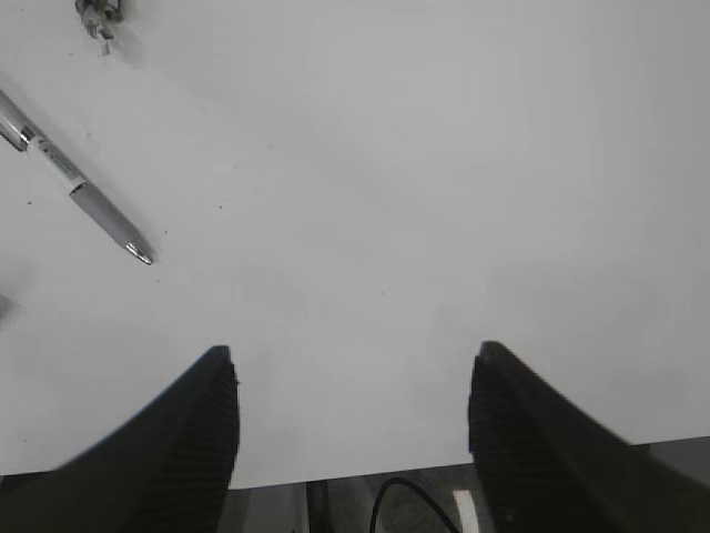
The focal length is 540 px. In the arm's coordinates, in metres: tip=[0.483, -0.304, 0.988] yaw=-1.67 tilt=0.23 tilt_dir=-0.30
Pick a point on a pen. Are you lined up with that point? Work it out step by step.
Pen: at (93, 207)
Going straight down, the gripper lands at: (329, 219)
Error right in the image ~ -0.128 m
Error up in the image ~ 0.009 m
Image right, in the arm's axes = (cos(yaw), sin(yaw)) = (cos(-1.67), sin(-1.67)) = (-0.099, -0.995)
Image up, in the arm's axes = (-sin(yaw), cos(yaw)) = (0.995, -0.099)
Move = error right * image right + error up * image up = -0.128 * (-0.099, -0.995) + 0.009 * (0.995, -0.099) = (0.022, 0.126) m
New position = tip + move = (0.483, -0.304) + (0.022, 0.126) = (0.505, -0.178) m
Length of the move = sqrt(0.022**2 + 0.126**2) = 0.128 m
Lined up (within 0.02 m)? 0.128 >= 0.02, so no
